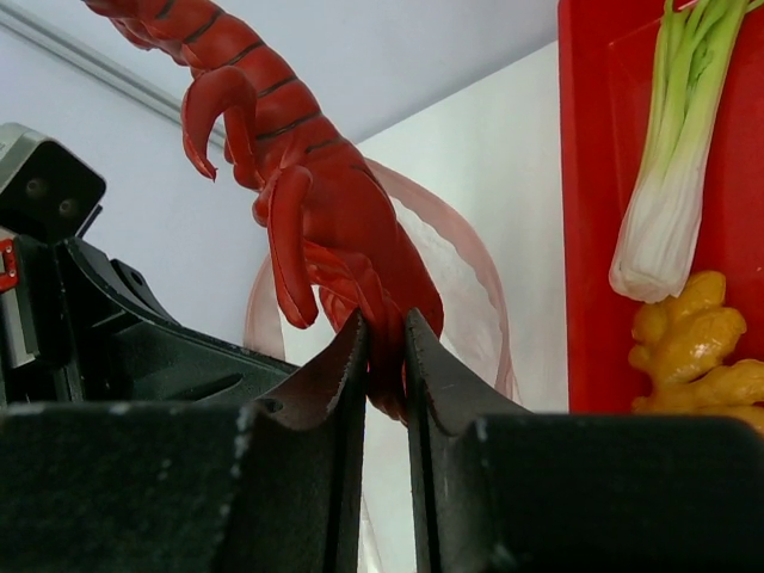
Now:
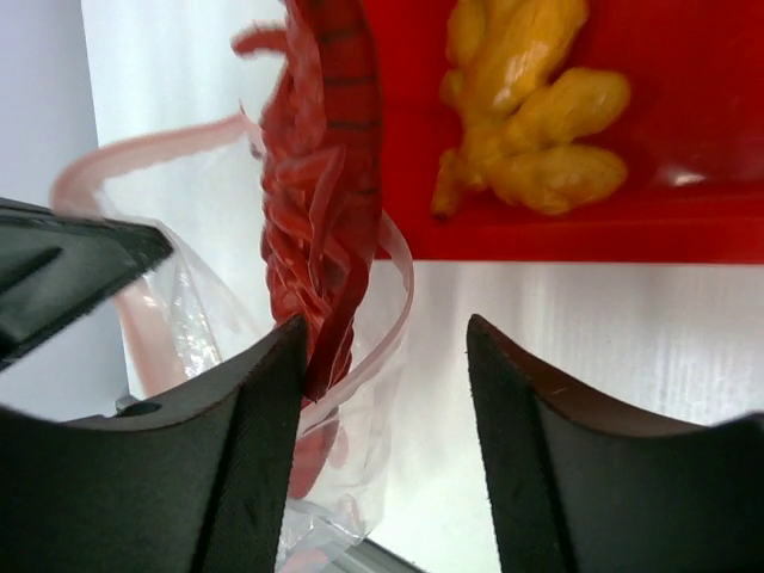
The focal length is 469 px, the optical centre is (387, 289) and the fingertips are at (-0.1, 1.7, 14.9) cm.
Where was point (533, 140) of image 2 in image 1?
[721, 399]
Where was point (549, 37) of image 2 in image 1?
[723, 337]
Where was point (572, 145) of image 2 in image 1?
[754, 406]
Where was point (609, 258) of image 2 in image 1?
out of view
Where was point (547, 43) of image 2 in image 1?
[721, 340]
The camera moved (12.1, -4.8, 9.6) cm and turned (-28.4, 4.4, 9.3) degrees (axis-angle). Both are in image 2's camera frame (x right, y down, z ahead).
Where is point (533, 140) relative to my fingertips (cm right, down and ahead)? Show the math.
In image 1: (721, 399)
Lens distortion: small
With the camera's turn undone = (721, 399) rotated by (28.4, -4.4, -9.3) degrees = (674, 110)
Disparity in x = 674 - 533 = 141 px
Pixels from centre = 674 - 387 = 287 px
Depth = (focal length × move right - pixels from centre × move ahead) / disparity = (469 × 12.1 - 287 × 9.6) / 141 = (5674.9 - 2755.2) / 141 = 2919.7 / 141 = 20.7 cm
Right of the camera = (x - centre x) × depth / focal length = (533 - 387) × 20.7 / 469 = 6.4 cm
Down from the camera = (y - centre y) × depth / focal length = (140 - 289) × 20.7 / 469 = -6.6 cm
Offset = (right, down, depth) - fingertips = (6.4, -6.6, 20.7) - (-0.1, 1.7, 14.9) = (6.5, -8.3, 5.8) cm
Between the fingers? no
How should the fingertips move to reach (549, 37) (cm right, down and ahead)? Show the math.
In image 1: (723, 337)
Lens distortion: small
With the camera's turn undone = (723, 337) rotated by (28.4, -4.4, -9.3) degrees = (686, 41)
Disparity in x = 686 - 549 = 137 px
Pixels from centre = 686 - 387 = 299 px
Depth = (focal length × move right - pixels from centre × move ahead) / disparity = (469 × 12.1 - 299 × 9.6) / 137 = (5674.9 - 2870.4) / 137 = 2804.5 / 137 = 20.5 cm
Right of the camera ≈ 7.2 cm
Down from the camera ≈ -11.2 cm
Offset = (right, down, depth) - fingertips = (7.2, -11.2, 20.5) - (-0.1, 1.7, 14.9) = (7.3, -12.9, 5.6) cm
Between the fingers? no
